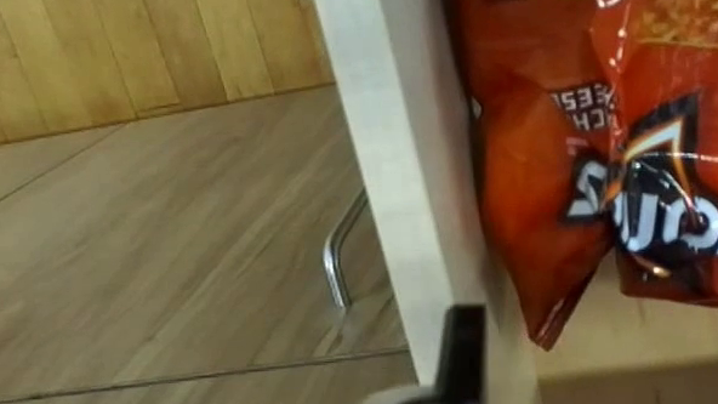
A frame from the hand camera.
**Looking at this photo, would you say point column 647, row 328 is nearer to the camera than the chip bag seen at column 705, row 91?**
Nope.

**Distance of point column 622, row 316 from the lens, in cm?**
29.0 centimeters.

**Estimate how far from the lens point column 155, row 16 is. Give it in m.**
1.043 meters.

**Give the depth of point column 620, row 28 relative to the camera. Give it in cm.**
19.6 centimeters.

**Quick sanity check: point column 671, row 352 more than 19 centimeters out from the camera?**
Yep.

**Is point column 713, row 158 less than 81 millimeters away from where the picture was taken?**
Nope.

